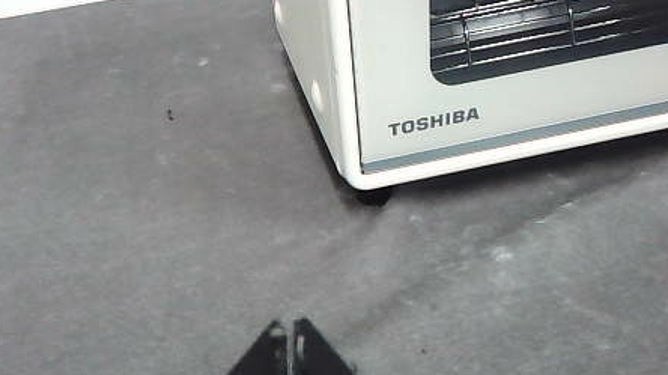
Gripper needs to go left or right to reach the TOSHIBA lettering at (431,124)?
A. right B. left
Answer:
A.
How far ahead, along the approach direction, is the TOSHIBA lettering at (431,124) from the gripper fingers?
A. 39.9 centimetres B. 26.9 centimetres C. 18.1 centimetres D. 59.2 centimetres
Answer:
C.
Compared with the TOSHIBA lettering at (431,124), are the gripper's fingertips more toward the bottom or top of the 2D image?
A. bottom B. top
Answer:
A.
